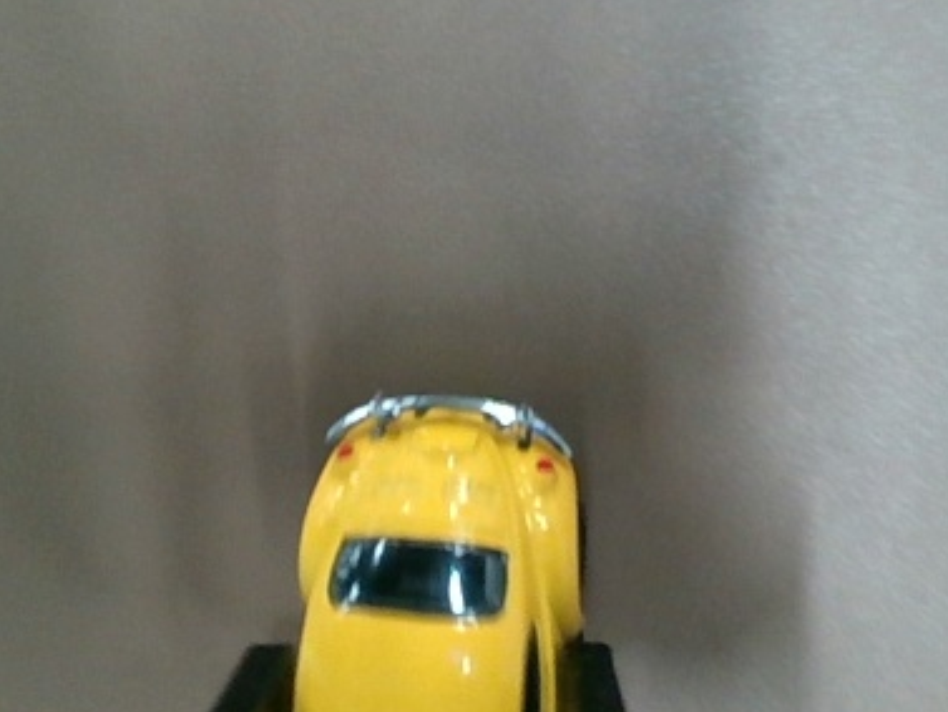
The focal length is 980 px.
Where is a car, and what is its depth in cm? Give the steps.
Pixel: (438, 564)
Opposite edges: (297, 656), (562, 656)
Apparent size = 562 - 297 = 265 px
Real size: about 3.9 cm
Depth = focal length * real size / apparent size = 980 * 3.9 / 265 = 14.4 cm
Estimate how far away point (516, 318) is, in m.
0.167
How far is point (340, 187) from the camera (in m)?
0.169
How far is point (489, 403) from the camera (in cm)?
16.4
